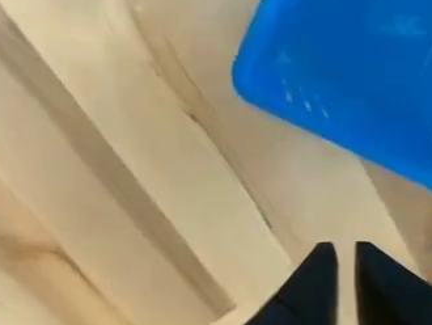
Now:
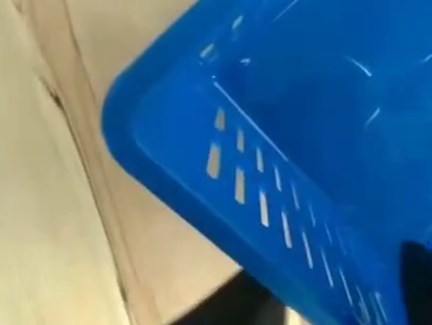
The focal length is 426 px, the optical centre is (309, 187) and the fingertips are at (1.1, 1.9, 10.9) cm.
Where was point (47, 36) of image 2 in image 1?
[177, 83]
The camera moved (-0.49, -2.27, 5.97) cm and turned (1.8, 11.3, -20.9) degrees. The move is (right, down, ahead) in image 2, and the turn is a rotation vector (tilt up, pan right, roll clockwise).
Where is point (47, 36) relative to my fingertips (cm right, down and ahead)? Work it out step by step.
Match in image 1: (177, 83)
Lens distortion: small
With the camera's turn undone = (177, 83) rotated by (-1.8, -11.3, 20.9) degrees = (130, 31)
Shift in x = 130 - 47 = 83 px
Pixels from centre = 130 - 309 = -179 px
Depth = (focal length · move right - pixels from centre · move ahead) / shift = (426 · (-0.49) - (-179) · 5.97) / 83 = (-208.74 - (-1068.63)) / 83 = 859.89 / 83 = 10.4 cm
Right of the camera = (x - centre x) · depth / focal length = (47 - 309) · 10.4 / 426 = -6.4 cm
Down from the camera = (y - centre y) · depth / focal length = (36 - 187) · 10.4 / 426 = -3.7 cm
Offset = (right, down, depth) - fingertips = (-6.4, -3.7, 10.4) - (1.1, 1.9, 10.9) = (-7.5, -5.6, -0.5) cm
If I closed now, would that point be between the fingertips? no
